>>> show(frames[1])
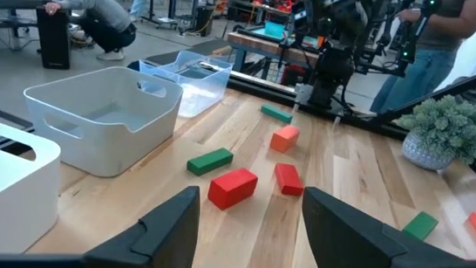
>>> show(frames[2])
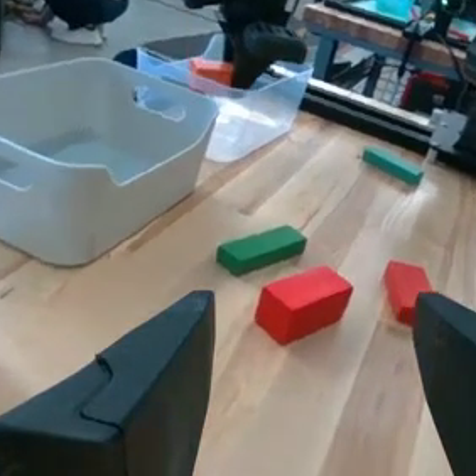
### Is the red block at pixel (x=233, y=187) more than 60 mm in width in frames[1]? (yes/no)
no

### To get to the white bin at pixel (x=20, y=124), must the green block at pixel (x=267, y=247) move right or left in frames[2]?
left

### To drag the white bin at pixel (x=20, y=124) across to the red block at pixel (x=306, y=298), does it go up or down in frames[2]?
down

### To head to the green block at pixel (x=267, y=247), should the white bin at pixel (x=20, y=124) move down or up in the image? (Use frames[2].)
down

